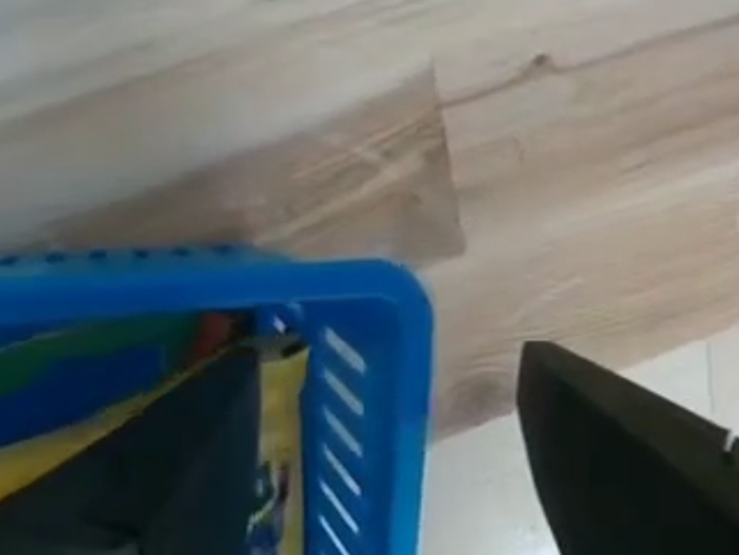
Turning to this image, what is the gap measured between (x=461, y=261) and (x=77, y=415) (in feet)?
0.275

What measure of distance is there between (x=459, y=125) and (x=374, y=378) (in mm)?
59

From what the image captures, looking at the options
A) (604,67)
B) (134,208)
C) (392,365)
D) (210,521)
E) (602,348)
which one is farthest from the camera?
(602,348)

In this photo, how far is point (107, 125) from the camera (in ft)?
0.425

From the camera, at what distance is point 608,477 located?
0.083m

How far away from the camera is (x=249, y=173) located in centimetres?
14.1

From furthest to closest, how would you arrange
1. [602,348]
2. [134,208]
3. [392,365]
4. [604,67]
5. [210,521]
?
[602,348], [604,67], [134,208], [392,365], [210,521]

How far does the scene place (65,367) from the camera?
0.439 ft

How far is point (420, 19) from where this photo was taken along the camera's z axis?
0.466 ft

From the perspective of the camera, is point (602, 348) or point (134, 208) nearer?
point (134, 208)

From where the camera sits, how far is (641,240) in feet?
0.580

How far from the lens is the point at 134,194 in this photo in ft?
0.444

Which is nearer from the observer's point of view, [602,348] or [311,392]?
[311,392]

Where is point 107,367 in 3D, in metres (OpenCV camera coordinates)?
(-0.048, 0.016, 0.136)

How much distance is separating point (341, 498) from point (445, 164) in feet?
0.226

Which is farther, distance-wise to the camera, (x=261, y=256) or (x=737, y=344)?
(x=737, y=344)

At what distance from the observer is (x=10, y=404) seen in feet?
0.435

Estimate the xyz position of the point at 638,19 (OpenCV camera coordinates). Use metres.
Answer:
(0.057, -0.055, 0.158)

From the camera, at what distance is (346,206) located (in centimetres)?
15.0

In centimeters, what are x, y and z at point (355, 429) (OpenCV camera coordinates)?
(-0.3, 2.6, 13.0)

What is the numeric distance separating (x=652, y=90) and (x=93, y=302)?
0.422ft

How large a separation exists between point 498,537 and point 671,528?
0.128 meters
